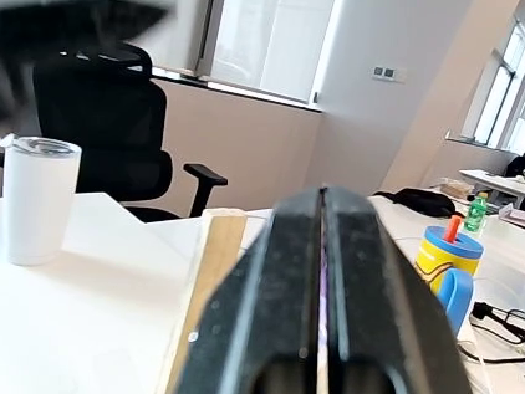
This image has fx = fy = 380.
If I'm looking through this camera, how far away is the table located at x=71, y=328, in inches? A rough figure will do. 18 in
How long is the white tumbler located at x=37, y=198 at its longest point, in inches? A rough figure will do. 7 in
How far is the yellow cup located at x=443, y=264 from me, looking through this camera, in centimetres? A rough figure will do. 51 cm
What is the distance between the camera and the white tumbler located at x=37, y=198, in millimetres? 510 mm
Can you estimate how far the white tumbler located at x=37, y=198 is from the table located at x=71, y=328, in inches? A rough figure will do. 7 in
